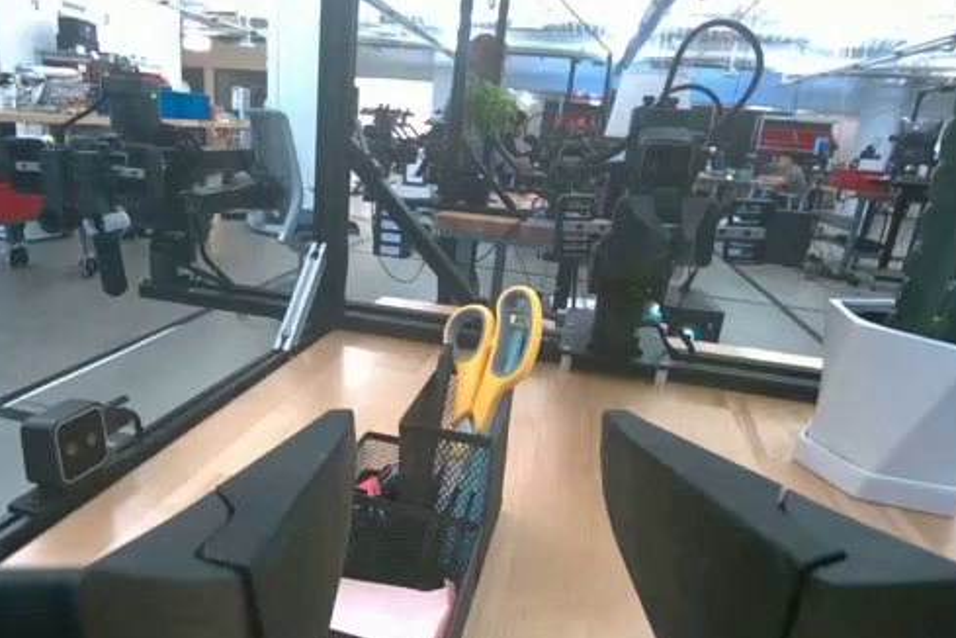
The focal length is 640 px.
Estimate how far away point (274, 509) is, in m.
0.072
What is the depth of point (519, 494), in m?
0.464
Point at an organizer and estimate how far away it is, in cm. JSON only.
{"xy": [415, 545], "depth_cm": 33.5}
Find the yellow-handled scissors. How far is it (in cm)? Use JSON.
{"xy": [497, 364], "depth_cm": 38.9}
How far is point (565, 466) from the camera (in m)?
0.509
